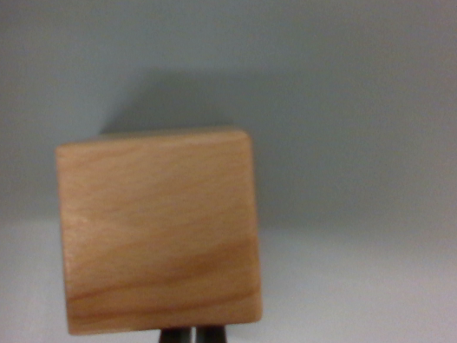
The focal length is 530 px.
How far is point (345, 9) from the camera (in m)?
0.157
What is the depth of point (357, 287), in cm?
16.2
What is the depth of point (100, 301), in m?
0.118
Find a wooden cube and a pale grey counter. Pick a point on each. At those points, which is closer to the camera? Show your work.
Wooden cube: at (159, 231), depth ≈ 11.7 cm
Pale grey counter: at (348, 60), depth ≈ 15.8 cm
Comparison: 11.7 < 15.8
Answer: wooden cube
